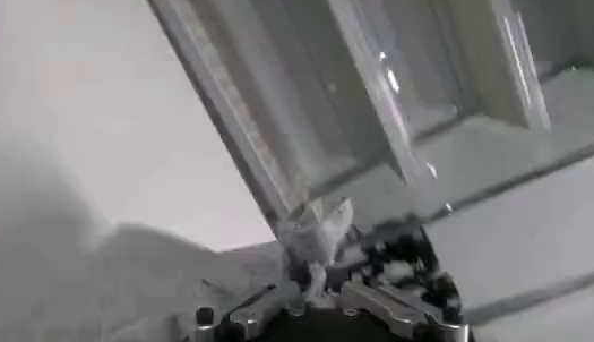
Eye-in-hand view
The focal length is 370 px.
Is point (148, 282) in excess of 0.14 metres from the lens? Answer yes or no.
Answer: Yes
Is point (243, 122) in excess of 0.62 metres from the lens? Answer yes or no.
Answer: Yes
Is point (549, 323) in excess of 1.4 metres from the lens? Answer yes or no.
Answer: Yes
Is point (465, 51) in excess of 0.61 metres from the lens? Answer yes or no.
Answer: Yes
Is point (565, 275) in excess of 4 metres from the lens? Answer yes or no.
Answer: No
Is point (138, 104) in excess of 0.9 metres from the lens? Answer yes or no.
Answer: No
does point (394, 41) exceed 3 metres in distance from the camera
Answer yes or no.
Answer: No
